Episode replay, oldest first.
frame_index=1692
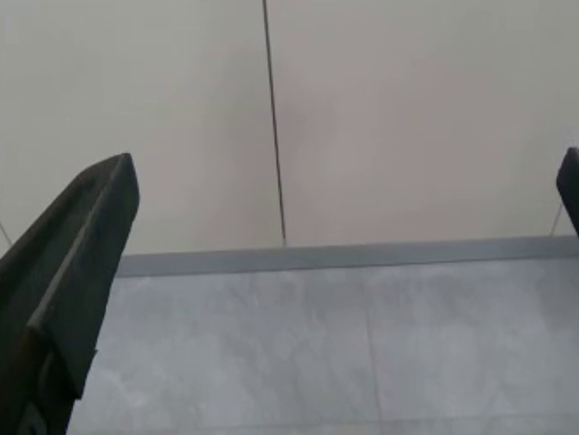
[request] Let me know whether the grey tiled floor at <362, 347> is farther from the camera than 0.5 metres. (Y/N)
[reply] Y
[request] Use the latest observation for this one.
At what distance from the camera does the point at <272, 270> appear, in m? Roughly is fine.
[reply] 0.99 metres
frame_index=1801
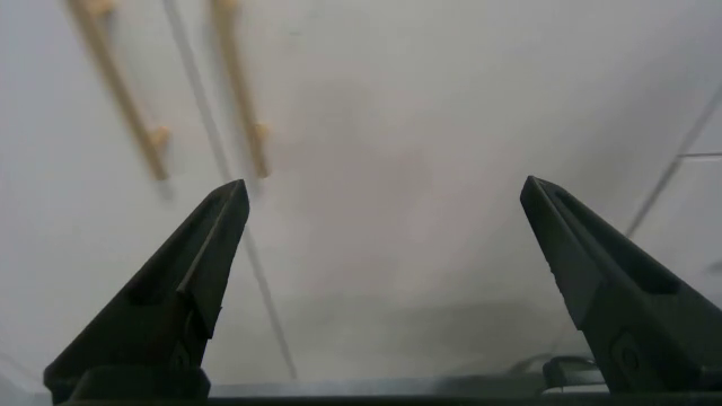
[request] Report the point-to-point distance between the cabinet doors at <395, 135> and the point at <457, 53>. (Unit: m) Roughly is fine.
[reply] 0.07 metres
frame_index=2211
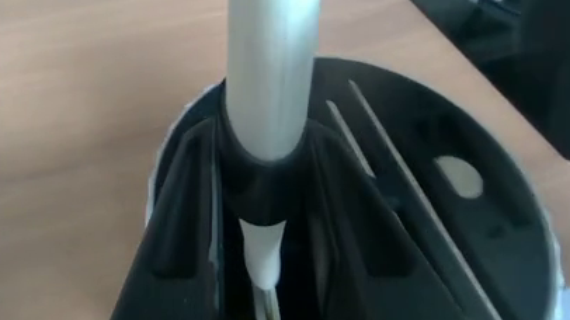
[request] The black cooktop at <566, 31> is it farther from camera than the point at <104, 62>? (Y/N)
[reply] Y
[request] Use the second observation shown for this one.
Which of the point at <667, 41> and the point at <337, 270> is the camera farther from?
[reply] the point at <337, 270>
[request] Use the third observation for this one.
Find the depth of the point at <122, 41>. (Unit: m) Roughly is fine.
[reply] 0.43 metres
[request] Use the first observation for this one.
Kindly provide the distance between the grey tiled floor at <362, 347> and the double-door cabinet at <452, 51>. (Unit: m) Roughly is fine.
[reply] 0.48 metres
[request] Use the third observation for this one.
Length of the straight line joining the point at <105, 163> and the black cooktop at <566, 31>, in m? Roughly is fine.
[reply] 0.55 metres
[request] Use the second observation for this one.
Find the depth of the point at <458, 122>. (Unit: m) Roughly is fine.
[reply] 0.26 metres
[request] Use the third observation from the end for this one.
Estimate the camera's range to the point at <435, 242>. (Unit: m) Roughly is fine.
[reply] 0.88 metres
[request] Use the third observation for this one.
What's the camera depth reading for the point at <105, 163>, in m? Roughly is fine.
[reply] 0.35 metres
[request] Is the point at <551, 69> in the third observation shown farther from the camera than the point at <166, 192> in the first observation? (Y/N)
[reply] N
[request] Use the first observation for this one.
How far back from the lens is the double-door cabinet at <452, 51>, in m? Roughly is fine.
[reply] 0.63 metres
